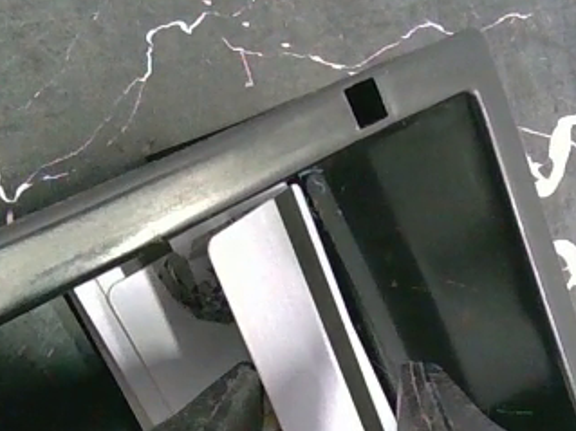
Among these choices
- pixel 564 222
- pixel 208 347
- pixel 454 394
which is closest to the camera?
pixel 454 394

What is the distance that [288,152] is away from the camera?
0.11 m

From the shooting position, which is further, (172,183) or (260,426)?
(260,426)

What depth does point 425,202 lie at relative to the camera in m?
0.15

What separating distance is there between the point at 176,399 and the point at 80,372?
0.86 inches

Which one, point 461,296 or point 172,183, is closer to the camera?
point 172,183

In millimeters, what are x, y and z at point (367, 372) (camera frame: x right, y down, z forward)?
(21, 42, 186)

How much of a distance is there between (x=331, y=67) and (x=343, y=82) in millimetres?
99

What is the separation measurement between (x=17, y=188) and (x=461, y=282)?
10.0 cm

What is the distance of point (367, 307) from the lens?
0.19 metres

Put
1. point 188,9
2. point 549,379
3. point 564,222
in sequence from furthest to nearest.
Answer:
point 564,222 > point 188,9 > point 549,379

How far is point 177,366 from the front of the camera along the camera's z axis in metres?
0.16

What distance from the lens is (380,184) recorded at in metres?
0.17

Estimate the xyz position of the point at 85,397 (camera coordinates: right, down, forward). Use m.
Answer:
(-0.045, 0.041, 0.162)

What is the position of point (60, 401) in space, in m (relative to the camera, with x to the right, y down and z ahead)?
(-0.050, 0.041, 0.160)

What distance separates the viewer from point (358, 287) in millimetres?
187

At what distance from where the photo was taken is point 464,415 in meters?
0.10

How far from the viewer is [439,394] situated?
0.374ft

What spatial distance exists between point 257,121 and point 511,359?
0.277 ft

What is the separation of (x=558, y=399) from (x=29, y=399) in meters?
0.12

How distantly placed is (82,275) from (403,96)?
6.0 cm

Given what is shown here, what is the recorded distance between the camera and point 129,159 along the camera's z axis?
178 mm
